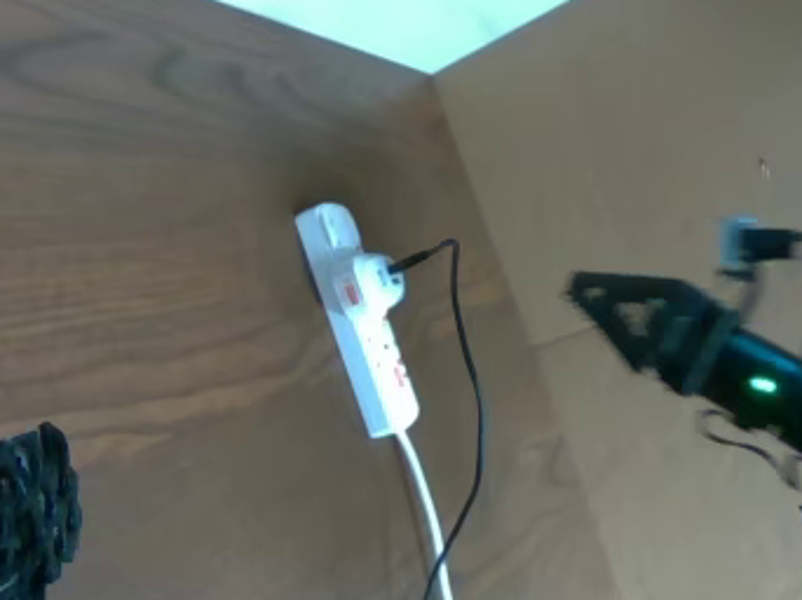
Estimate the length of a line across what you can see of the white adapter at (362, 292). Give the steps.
Real size ≈ 20.2 cm
Edges: (331, 205), (410, 424)
Apparent size = √((410 - 331)² + (424 - 205)²) = 233 px
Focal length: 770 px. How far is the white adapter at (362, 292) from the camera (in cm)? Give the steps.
Depth = focal length · real size / apparent size = 770 · 20.2 / 233 = 66.8 cm
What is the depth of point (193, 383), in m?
0.498
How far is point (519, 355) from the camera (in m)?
0.991
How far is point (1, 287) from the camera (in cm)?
40.3
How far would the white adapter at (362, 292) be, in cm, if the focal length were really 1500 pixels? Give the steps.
Depth = focal length · real size / apparent size = 1500 · 20.2 / 233 = 130.0 cm
